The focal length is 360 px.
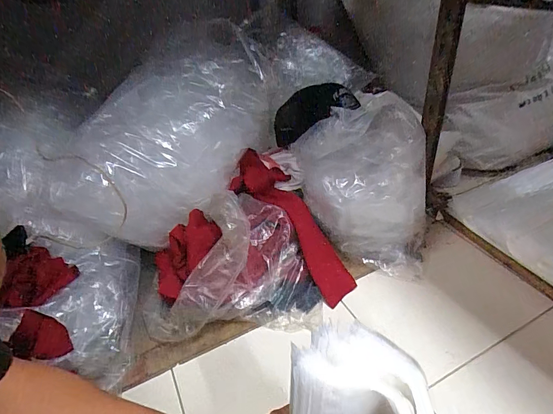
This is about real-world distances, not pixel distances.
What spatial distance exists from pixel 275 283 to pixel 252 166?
0.757 ft

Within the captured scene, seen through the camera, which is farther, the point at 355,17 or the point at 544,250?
the point at 355,17

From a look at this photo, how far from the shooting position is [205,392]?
57.6 cm

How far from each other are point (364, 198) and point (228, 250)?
24.2 cm

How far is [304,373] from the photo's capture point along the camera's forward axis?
24.2 centimetres

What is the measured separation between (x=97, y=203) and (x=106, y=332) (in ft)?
0.672

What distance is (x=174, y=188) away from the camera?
0.618 metres

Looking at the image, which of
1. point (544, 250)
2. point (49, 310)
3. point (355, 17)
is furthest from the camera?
point (355, 17)

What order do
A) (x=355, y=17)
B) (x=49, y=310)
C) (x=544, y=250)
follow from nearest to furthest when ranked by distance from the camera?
(x=49, y=310), (x=544, y=250), (x=355, y=17)

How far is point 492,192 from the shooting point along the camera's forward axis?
29.80 inches

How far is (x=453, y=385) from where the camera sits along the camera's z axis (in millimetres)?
506

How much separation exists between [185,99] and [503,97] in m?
0.758

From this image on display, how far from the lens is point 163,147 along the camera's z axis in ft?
1.950

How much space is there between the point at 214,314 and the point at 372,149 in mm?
392

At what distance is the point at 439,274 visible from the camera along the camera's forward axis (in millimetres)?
687

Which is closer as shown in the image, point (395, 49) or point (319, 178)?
point (319, 178)

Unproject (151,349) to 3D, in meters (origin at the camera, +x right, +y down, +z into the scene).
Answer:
(-0.208, 0.237, 0.595)

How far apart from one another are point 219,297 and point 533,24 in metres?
0.861

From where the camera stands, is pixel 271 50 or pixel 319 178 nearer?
pixel 319 178

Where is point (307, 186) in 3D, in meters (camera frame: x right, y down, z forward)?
(0.059, -0.039, 0.687)

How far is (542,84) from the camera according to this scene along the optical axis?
836mm

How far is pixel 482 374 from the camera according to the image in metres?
0.518

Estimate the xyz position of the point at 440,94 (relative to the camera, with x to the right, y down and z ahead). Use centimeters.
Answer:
(27.8, -19.0, 60.5)
